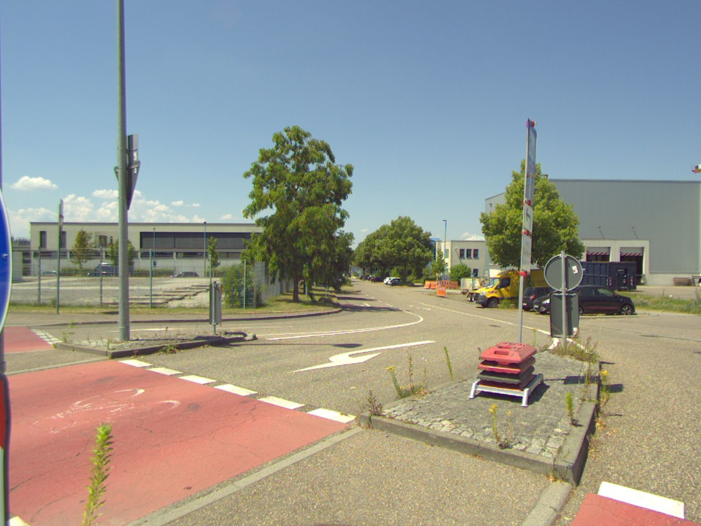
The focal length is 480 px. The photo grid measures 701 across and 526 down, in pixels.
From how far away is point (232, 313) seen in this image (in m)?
15.8

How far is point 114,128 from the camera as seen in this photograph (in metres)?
7.66

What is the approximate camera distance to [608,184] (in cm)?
5426

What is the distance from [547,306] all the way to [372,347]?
310 cm

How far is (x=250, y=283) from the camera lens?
23.0 m

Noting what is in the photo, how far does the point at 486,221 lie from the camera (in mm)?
32444

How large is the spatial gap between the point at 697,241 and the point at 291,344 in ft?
201

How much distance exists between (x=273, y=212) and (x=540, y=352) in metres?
18.2

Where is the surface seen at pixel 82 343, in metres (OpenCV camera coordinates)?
(-4.19, 1.21, 7.41)

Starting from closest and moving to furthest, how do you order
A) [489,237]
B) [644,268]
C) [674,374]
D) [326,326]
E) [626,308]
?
[674,374] < [326,326] < [626,308] < [489,237] < [644,268]

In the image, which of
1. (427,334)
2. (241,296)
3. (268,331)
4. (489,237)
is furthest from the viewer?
(489,237)

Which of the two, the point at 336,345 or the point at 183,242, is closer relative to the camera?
the point at 336,345

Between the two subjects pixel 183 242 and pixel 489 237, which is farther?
pixel 183 242

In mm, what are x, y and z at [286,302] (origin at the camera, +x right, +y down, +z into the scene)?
(-2984, 1746, 22125)

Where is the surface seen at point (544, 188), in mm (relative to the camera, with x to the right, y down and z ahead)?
(12233, -4531, 30757)

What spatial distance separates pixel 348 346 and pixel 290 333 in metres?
1.63

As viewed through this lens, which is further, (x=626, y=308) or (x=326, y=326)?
(x=626, y=308)

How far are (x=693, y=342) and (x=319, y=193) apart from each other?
55.0 feet

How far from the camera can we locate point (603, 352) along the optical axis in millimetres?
9142

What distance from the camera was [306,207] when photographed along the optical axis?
75.6 ft

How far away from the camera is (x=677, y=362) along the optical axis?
8350 millimetres

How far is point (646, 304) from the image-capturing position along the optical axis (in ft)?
90.9

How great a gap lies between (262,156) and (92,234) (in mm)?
63811
